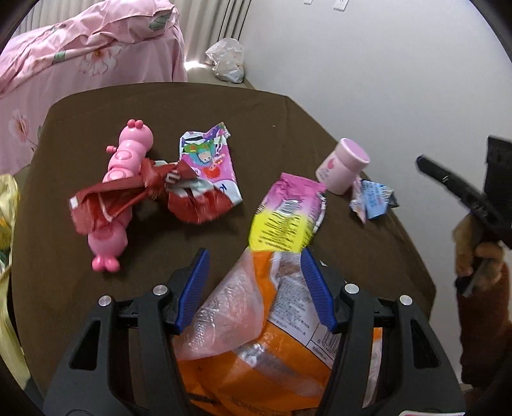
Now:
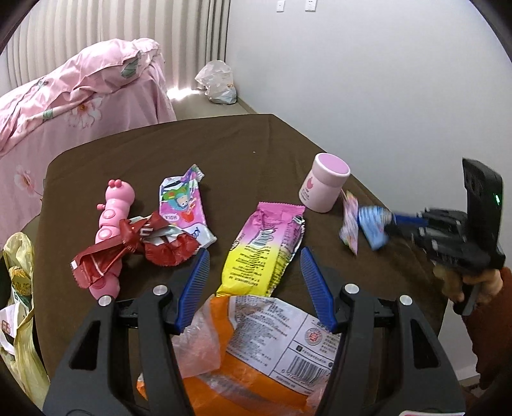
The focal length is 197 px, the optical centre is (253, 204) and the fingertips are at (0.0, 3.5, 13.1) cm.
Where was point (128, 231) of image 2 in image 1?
[152, 173]
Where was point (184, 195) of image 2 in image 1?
[207, 151]
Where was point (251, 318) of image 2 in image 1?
[289, 278]
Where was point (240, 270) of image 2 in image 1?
[270, 234]
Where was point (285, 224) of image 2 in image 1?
[310, 197]
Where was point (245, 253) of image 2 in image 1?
[272, 218]
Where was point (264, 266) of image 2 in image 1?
[295, 232]
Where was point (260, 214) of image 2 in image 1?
[284, 184]
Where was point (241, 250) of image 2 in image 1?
[268, 214]
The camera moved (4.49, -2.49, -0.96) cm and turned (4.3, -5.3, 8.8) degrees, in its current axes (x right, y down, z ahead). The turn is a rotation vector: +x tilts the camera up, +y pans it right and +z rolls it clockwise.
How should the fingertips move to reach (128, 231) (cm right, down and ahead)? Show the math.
In image 1: (152, 173)
Lens distortion: too large to triangulate
Estimated depth ≈ 14.1 cm
Right of the camera ≈ -10.6 cm
Down from the camera ≈ 2.3 cm
Offset = (right, down, depth) − fingertips = (-10.6, 2.3, 14.1) − (0.0, 3.5, 13.1) = (-10.6, -1.2, 1.0) cm
Between the fingers? no
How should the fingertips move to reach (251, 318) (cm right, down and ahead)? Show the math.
In image 1: (289, 278)
Lens distortion: noticeable, but triangulation still works here
Without the rotation = (289, 278) rotated by (-4.3, 5.3, -8.8) degrees = (322, 289)
Disparity in x = 322 − 251 = 71 px
Pixels from centre = 322 − 253 = 69 px
Depth = (focal length × move right − pixels from centre × move ahead) / disparity = (197 × 4.49 − 69 × (-0.96)) / 71 = (884.53 − (-66.24)) / 71 = 950.77 / 71 = 13.4 cm
Right of the camera ≈ -0.2 cm
Down from the camera ≈ 8.8 cm
Offset = (right, down, depth) − fingertips = (-0.2, 8.8, 13.4) − (0.0, 3.5, 13.1) = (-0.2, 5.3, 0.3) cm
Between the fingers? no
